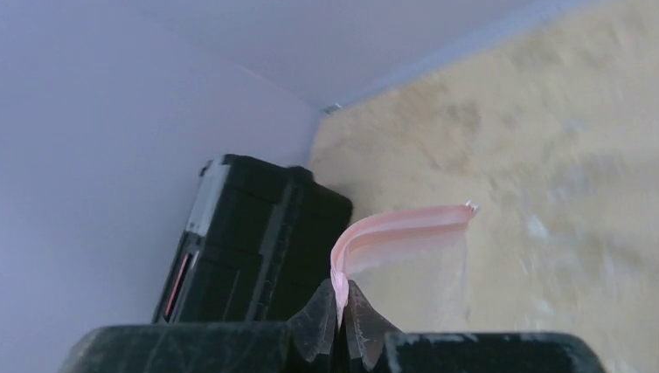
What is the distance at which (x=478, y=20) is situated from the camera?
1.562 feet

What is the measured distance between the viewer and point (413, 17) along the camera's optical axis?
19.88 inches

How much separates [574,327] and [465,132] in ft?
0.81

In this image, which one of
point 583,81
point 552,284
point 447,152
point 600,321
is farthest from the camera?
point 447,152

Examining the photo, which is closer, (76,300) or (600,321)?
(600,321)

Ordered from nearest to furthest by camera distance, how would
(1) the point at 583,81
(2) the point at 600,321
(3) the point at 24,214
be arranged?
(2) the point at 600,321, (1) the point at 583,81, (3) the point at 24,214

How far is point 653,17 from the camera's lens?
0.32 meters

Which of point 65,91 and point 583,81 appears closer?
point 583,81

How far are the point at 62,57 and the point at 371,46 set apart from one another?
19.80 inches

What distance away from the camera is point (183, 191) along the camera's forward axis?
72.5 centimetres

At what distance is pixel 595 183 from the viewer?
308 mm

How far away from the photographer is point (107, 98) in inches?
26.23

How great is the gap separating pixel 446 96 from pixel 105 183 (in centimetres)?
57.2

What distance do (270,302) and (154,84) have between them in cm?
46.2

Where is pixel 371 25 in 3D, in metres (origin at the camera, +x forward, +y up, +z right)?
(0.550, 0.233, 0.061)

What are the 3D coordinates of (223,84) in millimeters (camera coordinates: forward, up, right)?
(774, 205, -212)

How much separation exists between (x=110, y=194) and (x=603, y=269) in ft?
2.30

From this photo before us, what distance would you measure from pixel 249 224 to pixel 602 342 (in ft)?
1.33

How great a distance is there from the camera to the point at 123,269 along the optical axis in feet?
2.19

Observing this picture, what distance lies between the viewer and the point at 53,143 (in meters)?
0.62

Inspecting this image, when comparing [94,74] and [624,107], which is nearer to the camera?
[624,107]

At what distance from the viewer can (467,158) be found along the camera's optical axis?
438mm

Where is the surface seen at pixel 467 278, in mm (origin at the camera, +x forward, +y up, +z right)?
(382, -94, 142)
